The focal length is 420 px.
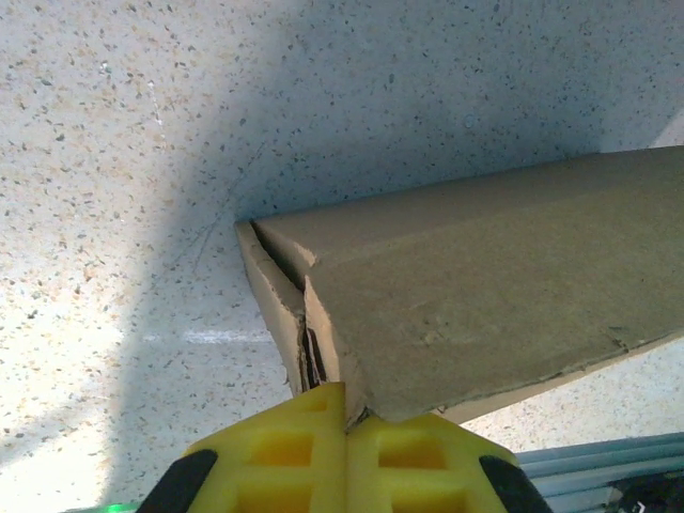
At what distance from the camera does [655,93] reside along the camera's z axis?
1.073ft

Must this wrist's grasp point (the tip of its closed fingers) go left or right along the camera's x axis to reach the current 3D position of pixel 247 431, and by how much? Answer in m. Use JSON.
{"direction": "left", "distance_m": 0.017}

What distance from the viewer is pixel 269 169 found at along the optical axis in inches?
9.69

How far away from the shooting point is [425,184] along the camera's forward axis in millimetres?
281

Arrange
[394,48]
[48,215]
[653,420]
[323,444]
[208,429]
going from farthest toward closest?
[653,420] → [208,429] → [394,48] → [48,215] → [323,444]

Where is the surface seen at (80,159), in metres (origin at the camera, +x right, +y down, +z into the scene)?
(-0.135, -0.050, 0.214)

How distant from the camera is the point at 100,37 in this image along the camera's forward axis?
0.202 metres

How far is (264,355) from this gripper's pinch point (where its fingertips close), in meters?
0.196

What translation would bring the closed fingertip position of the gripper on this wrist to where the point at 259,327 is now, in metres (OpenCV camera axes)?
(-0.055, 0.013, 0.179)

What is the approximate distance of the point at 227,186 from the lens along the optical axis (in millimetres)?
241

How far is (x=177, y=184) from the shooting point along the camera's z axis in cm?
23.2

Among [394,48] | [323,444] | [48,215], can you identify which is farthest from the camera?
[394,48]

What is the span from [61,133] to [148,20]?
0.071 metres

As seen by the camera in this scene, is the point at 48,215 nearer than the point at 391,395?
No

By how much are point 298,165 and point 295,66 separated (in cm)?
5.5

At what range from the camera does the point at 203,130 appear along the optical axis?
229 millimetres

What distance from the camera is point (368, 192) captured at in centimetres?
27.1

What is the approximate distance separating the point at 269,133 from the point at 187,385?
0.167 m

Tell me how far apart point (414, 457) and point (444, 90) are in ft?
0.816

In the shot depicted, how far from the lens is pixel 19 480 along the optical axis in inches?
9.80

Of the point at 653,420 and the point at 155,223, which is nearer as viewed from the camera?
the point at 155,223

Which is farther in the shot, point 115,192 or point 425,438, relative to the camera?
point 115,192

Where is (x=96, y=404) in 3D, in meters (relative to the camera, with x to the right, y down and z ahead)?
(-0.150, 0.091, 0.251)

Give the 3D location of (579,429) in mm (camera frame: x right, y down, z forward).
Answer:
(241, 175, 417)

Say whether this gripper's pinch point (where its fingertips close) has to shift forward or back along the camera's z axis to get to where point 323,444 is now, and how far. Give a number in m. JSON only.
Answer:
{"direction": "back", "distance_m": 0.027}

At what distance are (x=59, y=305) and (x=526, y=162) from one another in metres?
0.318

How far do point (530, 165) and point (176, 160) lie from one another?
0.244 metres
